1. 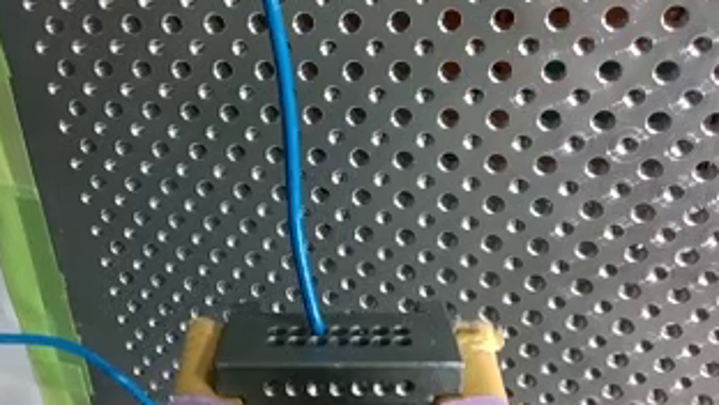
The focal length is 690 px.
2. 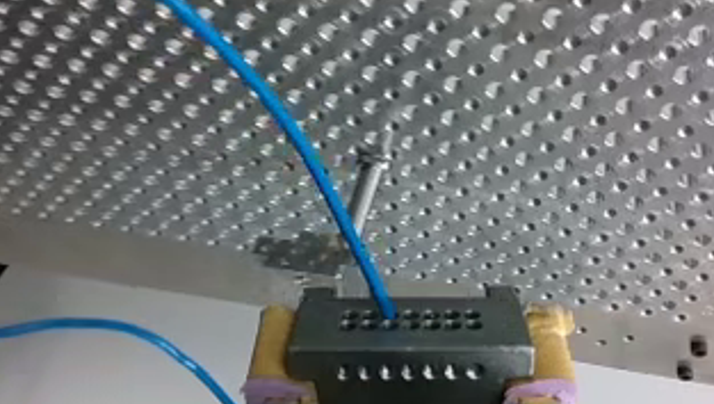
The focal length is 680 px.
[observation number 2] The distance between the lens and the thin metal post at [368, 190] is 360 millimeters.
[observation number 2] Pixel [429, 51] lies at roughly 318 millimeters from the camera.
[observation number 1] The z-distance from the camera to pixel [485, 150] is 300 millimeters.
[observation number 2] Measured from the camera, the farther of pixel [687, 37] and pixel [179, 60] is pixel [179, 60].
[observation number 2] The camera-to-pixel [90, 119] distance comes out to 408 millimeters.
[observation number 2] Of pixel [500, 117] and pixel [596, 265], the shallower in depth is pixel [500, 117].
